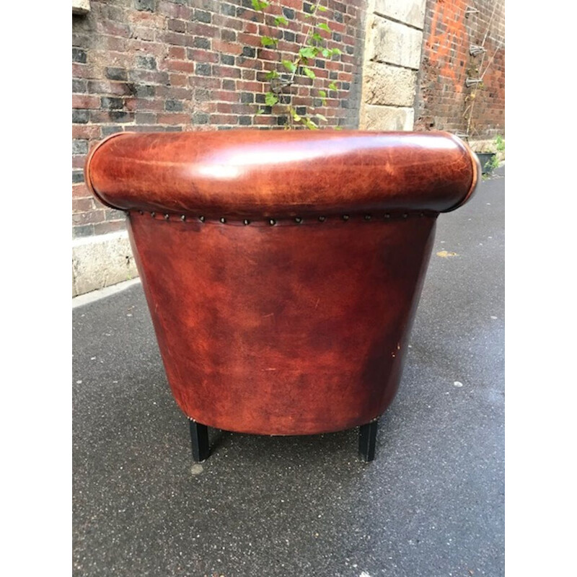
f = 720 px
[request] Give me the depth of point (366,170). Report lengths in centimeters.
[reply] Approx. 135.2 centimeters
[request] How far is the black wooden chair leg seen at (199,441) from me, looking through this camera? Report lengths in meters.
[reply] Approx. 1.785 meters
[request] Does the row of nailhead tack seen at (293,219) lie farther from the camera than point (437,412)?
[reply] No
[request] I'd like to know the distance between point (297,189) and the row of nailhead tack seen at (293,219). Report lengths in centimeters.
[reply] Approx. 8.9 centimeters
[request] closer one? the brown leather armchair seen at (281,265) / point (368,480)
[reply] The brown leather armchair seen at (281,265)
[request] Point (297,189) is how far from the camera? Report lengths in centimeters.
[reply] Approx. 133.4 centimeters
